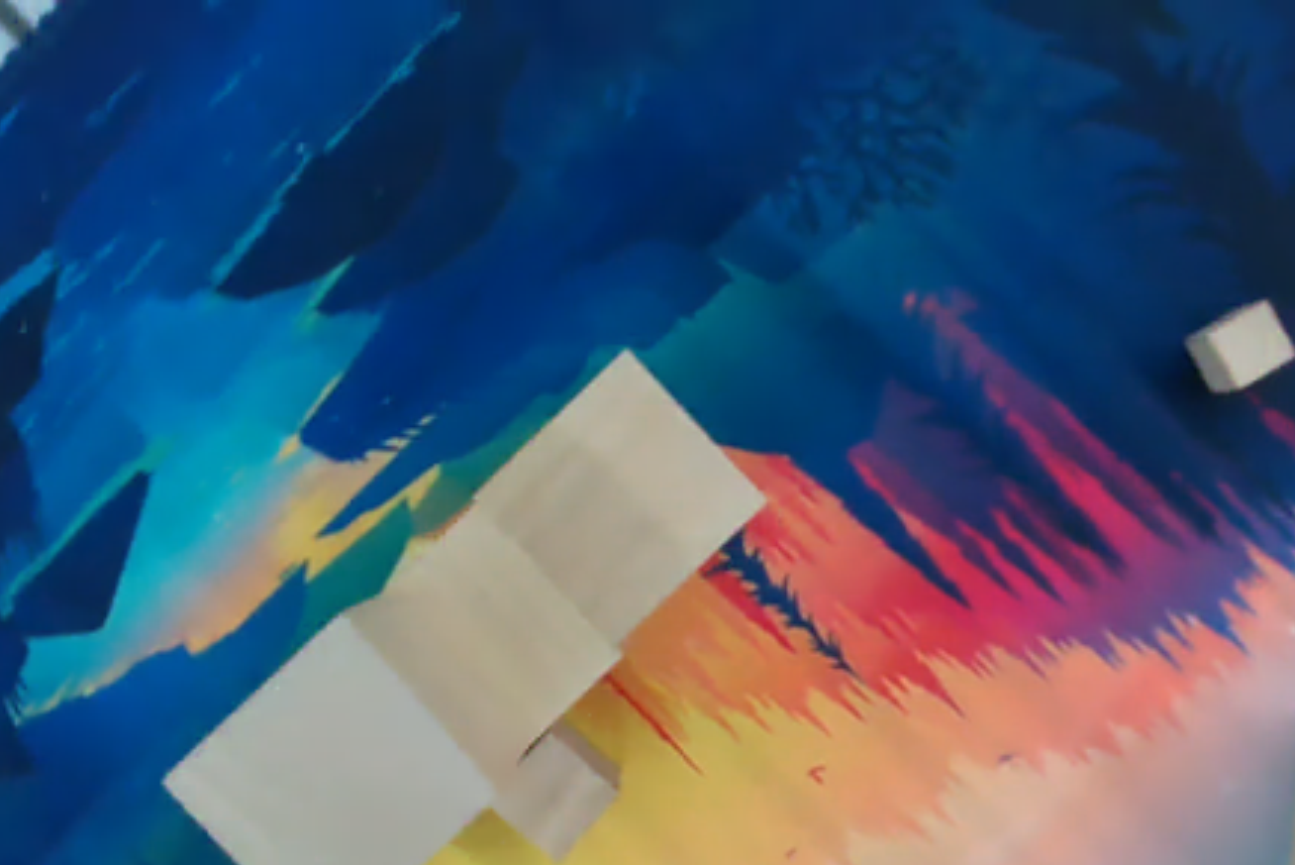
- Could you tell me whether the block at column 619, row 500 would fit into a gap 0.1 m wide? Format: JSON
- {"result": true}
